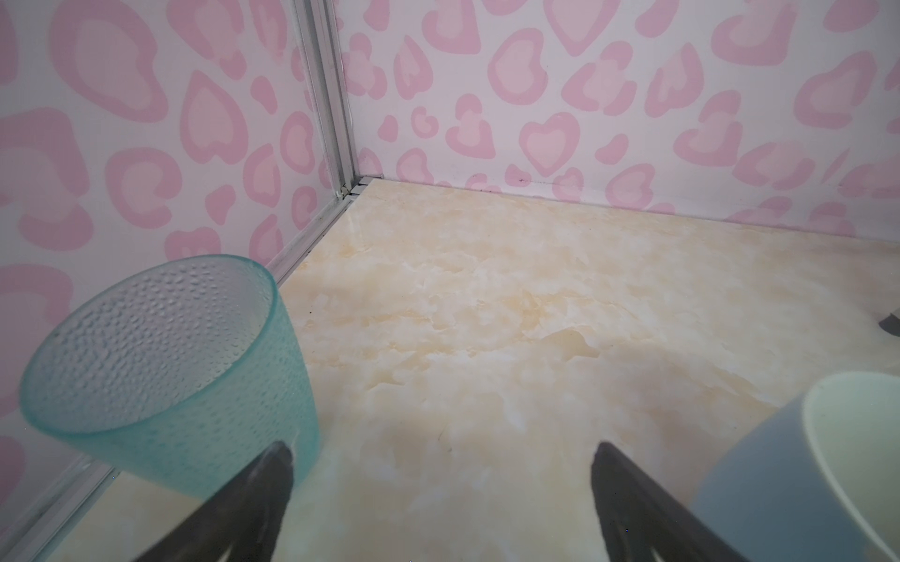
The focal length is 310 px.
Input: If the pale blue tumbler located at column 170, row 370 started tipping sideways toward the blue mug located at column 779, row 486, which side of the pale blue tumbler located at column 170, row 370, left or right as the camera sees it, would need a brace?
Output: Right
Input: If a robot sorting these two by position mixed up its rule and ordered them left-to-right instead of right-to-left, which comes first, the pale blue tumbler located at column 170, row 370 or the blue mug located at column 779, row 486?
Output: The pale blue tumbler
